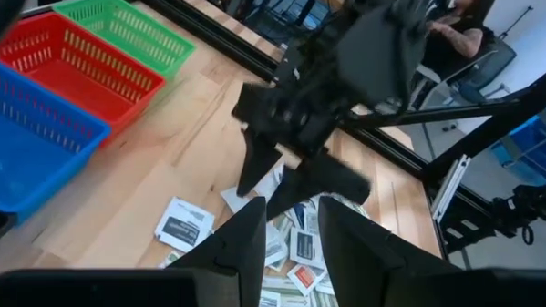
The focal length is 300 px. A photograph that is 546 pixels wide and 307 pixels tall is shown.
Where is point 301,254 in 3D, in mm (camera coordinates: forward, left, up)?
(363, -35, -125)

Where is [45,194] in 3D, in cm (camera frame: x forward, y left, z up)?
(23.1, 18.3, -3.3)

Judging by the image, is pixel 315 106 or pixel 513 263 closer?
pixel 315 106

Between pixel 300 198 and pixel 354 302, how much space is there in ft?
0.752

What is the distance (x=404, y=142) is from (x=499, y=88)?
3.798 meters

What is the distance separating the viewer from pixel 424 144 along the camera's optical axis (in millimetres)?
3217

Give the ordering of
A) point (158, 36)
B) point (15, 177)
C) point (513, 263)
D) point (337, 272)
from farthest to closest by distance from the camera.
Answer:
point (513, 263)
point (158, 36)
point (15, 177)
point (337, 272)

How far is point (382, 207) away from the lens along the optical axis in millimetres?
536

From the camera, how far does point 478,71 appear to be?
3561mm

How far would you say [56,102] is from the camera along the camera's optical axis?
27.3cm

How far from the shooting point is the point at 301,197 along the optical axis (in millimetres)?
303

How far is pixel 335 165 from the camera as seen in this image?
0.838 feet

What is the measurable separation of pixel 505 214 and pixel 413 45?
2.304 ft

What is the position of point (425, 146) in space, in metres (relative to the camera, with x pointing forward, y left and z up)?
(3.192, -1.633, 0.076)

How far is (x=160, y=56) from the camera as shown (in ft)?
1.529

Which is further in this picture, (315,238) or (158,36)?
(158,36)

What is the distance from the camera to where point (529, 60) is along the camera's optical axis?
3.450 metres

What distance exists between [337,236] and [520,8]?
15.430 feet

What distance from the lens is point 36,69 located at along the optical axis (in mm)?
345

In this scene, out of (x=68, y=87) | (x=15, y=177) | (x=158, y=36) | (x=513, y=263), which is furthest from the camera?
(x=513, y=263)

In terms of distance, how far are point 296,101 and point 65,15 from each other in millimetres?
331

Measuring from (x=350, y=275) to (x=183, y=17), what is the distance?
0.620 metres

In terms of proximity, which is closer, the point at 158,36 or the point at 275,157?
the point at 275,157
